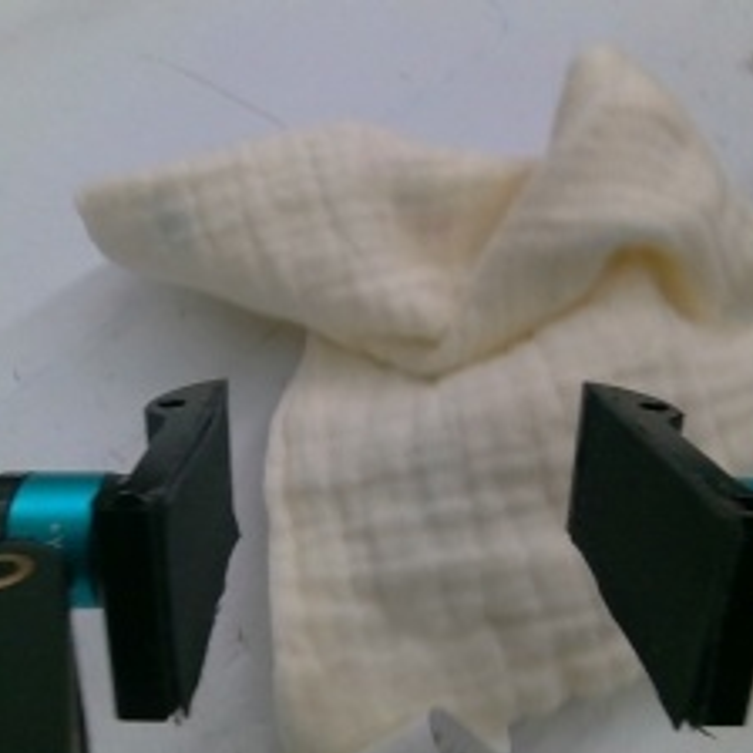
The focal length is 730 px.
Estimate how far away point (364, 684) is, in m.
0.15
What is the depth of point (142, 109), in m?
0.26
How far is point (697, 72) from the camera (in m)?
0.29
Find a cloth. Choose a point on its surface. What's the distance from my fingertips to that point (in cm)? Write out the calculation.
Where the fingertips would meet: pixel (395, 451), depth: about 11.4 cm
Cloth: pixel (479, 327), depth: about 17.1 cm
Forward = object depth - fingertip depth = 17.1 - 11.4 = 5.7 cm
Right of the fingertips: about 2.4 cm
Down from the fingertips: about -2.5 cm
Distance = sqrt(forward^2 + right^2 + down^2) = sqrt(5.7^2 + 2.4^2 + (-2.5)^2) = 6.7 cm
